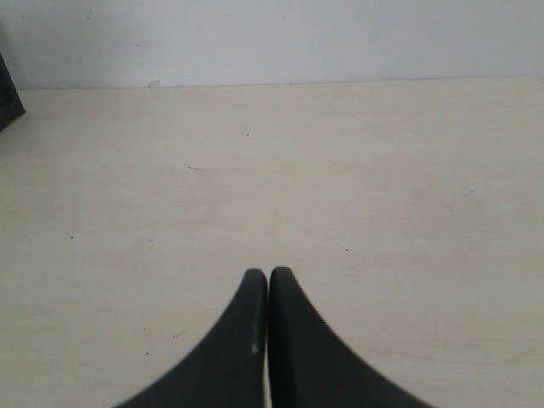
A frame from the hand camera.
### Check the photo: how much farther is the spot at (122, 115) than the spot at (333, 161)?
4.8 in

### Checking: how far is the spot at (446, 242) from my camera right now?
14.4 in

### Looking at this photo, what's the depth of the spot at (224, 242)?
15.0 in

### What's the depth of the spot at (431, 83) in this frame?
25.2 in

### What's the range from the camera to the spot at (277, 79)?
26.0 in

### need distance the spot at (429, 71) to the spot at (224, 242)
17.6 in

